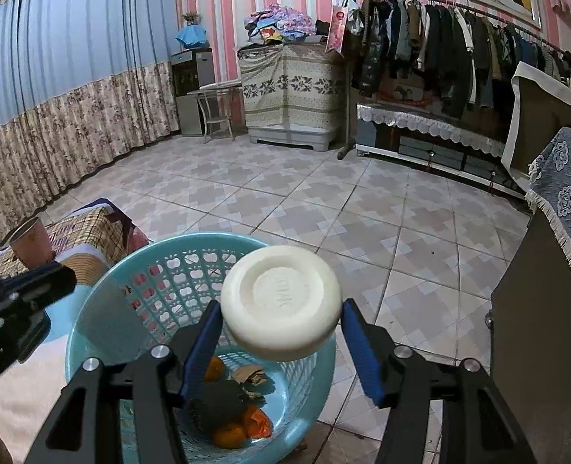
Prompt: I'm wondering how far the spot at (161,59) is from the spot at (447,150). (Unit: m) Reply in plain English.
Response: Measured point to point, the spot at (447,150) and the spot at (161,59) are 2.97 m apart.

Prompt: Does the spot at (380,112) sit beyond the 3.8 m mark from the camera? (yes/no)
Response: No.

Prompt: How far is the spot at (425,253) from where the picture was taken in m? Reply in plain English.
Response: Measured from the camera, the spot at (425,253) is 0.95 m away.

